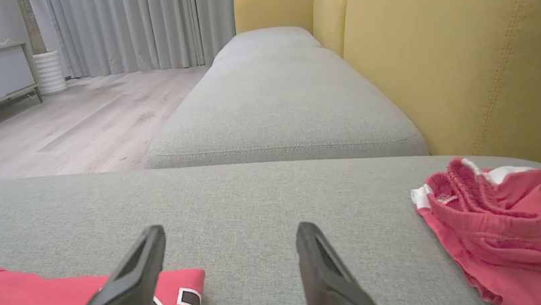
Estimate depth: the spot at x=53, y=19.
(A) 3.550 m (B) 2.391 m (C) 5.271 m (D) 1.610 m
A
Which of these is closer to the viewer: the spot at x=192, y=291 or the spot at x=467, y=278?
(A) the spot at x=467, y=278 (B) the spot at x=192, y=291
B
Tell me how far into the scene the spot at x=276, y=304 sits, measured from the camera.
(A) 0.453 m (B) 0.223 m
B
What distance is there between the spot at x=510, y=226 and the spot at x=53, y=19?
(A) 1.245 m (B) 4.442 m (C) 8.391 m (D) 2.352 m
B
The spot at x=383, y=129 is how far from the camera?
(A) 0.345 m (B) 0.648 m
B
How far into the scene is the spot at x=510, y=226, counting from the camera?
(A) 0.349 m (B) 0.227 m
B
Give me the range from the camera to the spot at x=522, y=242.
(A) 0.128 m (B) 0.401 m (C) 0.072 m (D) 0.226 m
D
